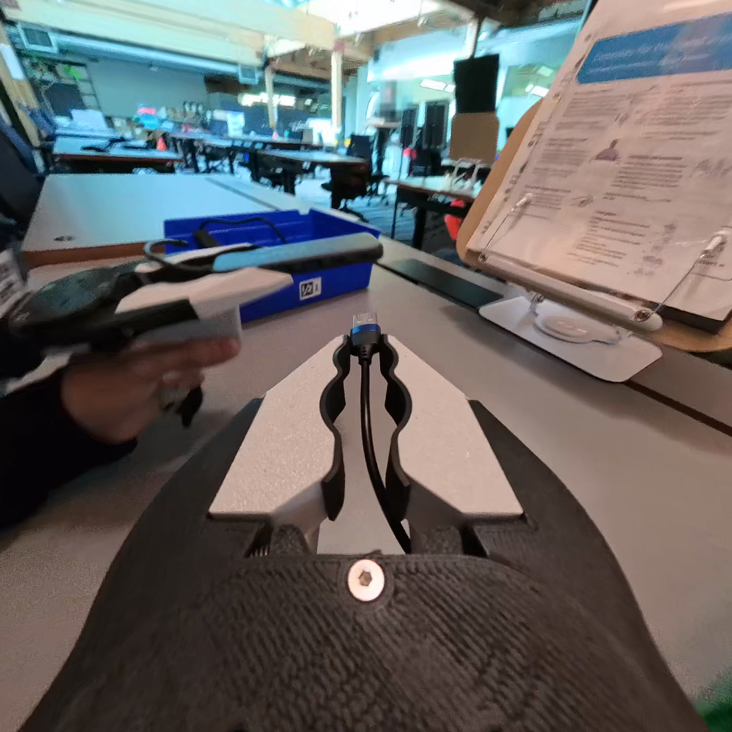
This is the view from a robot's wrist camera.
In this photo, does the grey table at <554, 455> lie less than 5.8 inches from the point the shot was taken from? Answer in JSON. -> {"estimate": false}
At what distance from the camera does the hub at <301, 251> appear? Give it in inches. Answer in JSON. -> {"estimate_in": 8.6}
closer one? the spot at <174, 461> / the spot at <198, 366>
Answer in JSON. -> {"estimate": "spot at <198, 366>"}
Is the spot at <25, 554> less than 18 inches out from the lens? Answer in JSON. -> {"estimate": true}
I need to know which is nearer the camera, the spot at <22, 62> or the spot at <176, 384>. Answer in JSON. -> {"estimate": "spot at <176, 384>"}
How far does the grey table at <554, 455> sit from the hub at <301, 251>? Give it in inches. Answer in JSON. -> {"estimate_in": 11.3}
